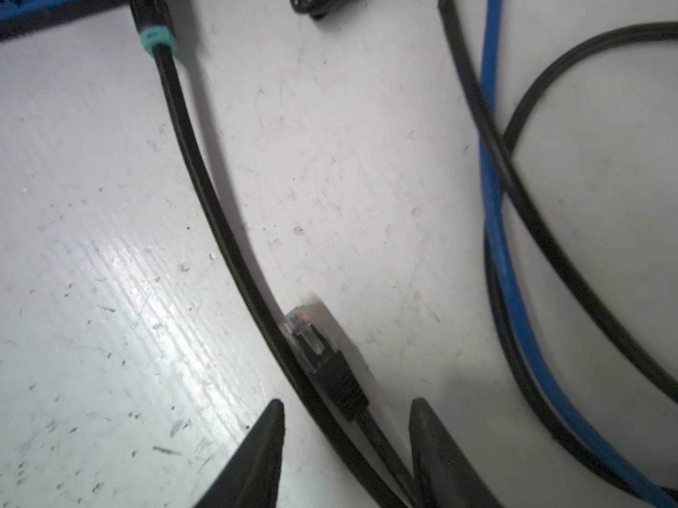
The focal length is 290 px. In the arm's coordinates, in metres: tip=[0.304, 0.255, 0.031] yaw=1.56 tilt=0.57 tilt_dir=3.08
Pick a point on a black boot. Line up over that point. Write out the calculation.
Black boot: pixel (340, 382)
Going straight down, the gripper lands at: (344, 399)
Error right in the image ≈ -0.002 m
Error up in the image ≈ 0.006 m
Image right, in the arm's axes = (cos(yaw), sin(yaw)) = (cos(1.56), sin(1.56)) = (0.011, 1.000)
Image up, in the arm's axes = (-sin(yaw), cos(yaw)) = (-1.000, 0.011)
Move = error right × image right + error up × image up = -0.002 × (0.011, 1.000) + 0.006 × (-1.000, 0.011) = (-0.006, -0.002) m
Target = tip + move = (0.304, 0.255) + (-0.006, -0.002) = (0.298, 0.253) m
Length of the move = √((-0.006)² + (-0.002)²) = 0.006 m
Lined up to begin with (within 0.02 m)? 0.006 < 0.02, so yes
